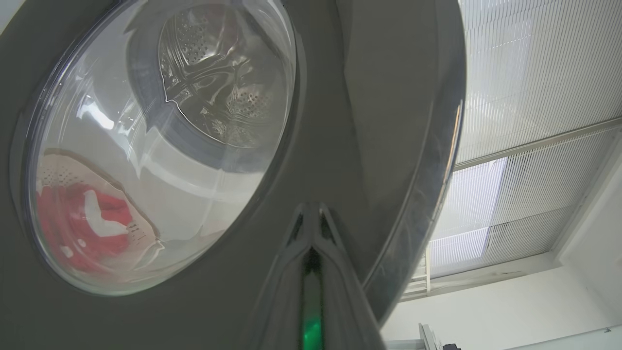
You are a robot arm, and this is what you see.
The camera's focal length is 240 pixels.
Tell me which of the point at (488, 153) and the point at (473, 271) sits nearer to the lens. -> the point at (488, 153)
